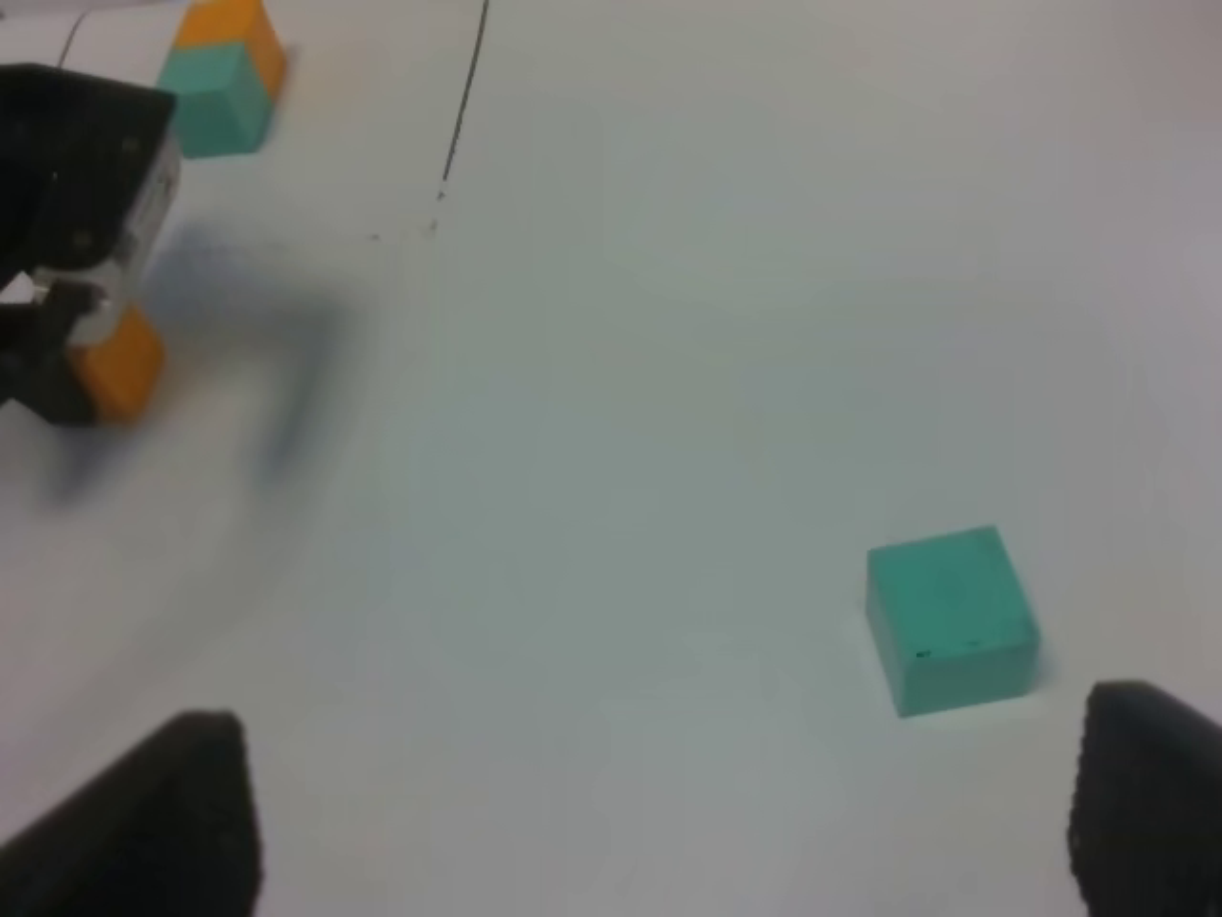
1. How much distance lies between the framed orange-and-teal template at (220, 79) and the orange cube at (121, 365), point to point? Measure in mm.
179 mm
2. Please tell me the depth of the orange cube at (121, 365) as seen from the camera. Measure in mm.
Estimated at 487 mm.
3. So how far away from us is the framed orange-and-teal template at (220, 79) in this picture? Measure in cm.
It's roughly 58.5 cm from the lens.
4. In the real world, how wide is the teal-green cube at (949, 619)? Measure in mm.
About 48 mm across.
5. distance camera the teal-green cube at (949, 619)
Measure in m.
0.349 m or so.
